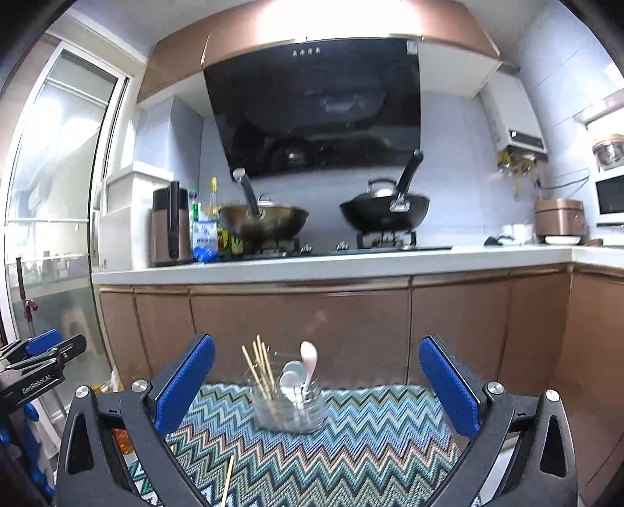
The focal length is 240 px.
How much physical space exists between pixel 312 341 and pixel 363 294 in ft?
0.54

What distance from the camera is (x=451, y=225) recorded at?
102.4 centimetres

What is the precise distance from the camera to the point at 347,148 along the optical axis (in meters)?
0.96

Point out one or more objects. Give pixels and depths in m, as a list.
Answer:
- utensil holder [288, 406]: 0.398 m

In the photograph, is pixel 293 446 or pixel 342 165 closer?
pixel 293 446

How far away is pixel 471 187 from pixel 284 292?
1062 mm

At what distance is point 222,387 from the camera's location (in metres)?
0.57

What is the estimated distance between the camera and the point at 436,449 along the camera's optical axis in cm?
29.6

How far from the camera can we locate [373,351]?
54.0 centimetres

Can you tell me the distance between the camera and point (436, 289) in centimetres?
50.9

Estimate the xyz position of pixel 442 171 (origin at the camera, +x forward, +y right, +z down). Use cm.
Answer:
(100.4, 61.5, -46.1)

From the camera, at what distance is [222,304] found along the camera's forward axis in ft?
1.88

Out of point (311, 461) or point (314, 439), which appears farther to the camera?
point (314, 439)

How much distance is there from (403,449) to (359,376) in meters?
0.24

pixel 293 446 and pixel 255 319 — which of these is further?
pixel 255 319

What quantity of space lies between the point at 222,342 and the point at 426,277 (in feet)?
1.78

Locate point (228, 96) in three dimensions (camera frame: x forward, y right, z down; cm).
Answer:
(76.6, -37.0, -70.4)

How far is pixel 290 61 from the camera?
65.8 cm
